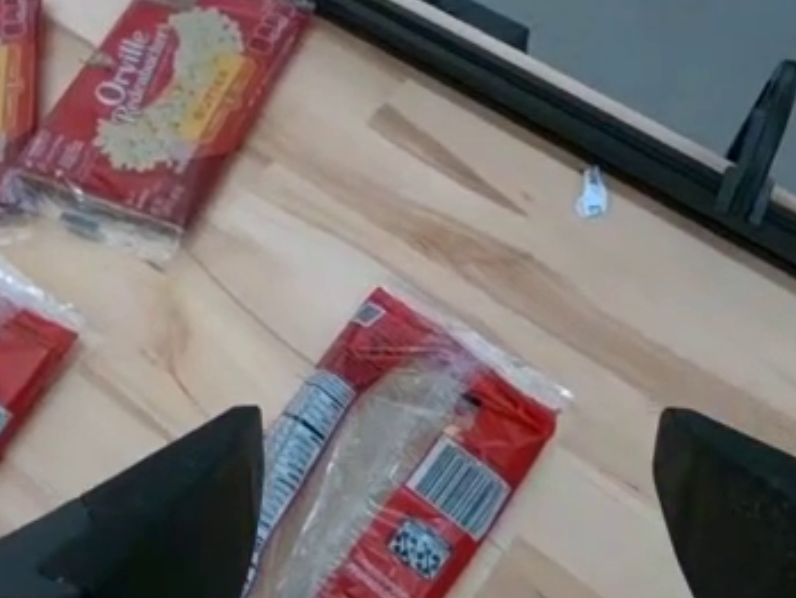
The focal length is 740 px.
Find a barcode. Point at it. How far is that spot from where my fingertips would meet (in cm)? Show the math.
Where the fingertips would meet: pixel (464, 443), depth ≈ 10.9 cm
Barcode: pixel (459, 485), depth ≈ 31.5 cm
Ahead = object depth - fingertip depth = 31.5 - 10.9 = 20.6 cm
Right of the fingertips ≈ 1.8 cm
Down from the fingertips ≈ 5.3 cm
Distance = sqrt(ahead^2 + right^2 + down^2) = sqrt(20.6^2 + 1.8^2 + 5.3^2) = 21.3 cm
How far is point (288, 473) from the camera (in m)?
0.32
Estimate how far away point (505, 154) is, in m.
0.40
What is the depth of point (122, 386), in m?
0.35
